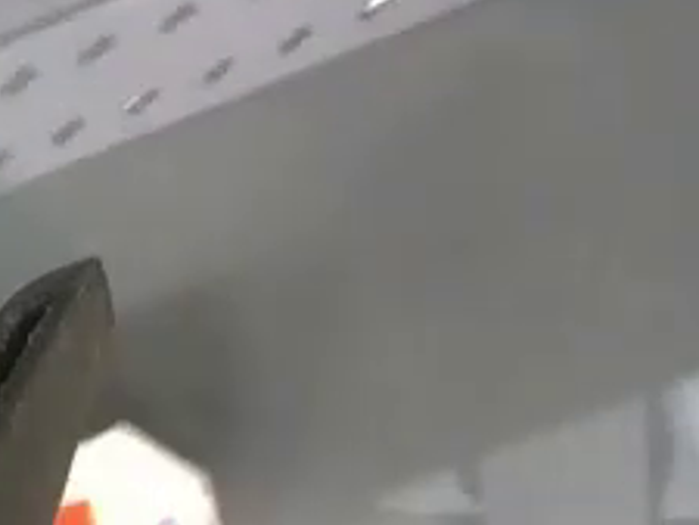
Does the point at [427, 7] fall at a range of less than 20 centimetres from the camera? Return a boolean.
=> False
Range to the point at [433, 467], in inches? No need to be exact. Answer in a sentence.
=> The range from the camera to the point at [433, 467] is 9 inches.
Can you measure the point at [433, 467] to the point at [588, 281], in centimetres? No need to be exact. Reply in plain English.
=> Straight-line distance, the point at [433, 467] to the point at [588, 281]: 6 centimetres.
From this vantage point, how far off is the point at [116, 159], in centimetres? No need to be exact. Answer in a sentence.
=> Seen from the camera, the point at [116, 159] lies at a depth of 32 centimetres.
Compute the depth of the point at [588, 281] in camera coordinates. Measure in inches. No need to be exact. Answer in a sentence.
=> Looking through the camera, the point at [588, 281] is about 10 inches away.
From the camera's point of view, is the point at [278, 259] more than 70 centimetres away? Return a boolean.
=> False
